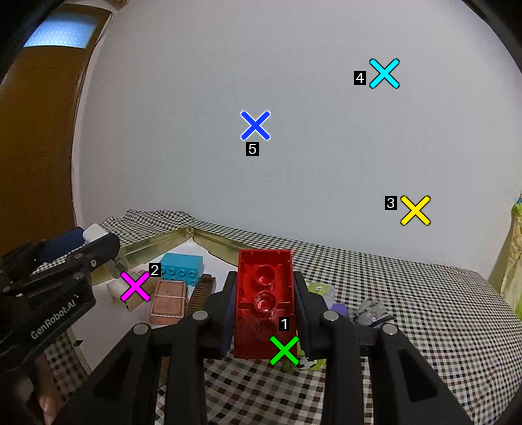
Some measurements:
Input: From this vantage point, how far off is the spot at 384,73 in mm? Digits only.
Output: 312
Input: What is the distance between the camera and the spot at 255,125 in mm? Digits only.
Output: 450
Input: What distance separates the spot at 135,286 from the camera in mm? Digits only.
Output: 228
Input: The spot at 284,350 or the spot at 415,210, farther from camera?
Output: spot at 415,210
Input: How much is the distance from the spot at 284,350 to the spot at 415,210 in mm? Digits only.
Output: 502
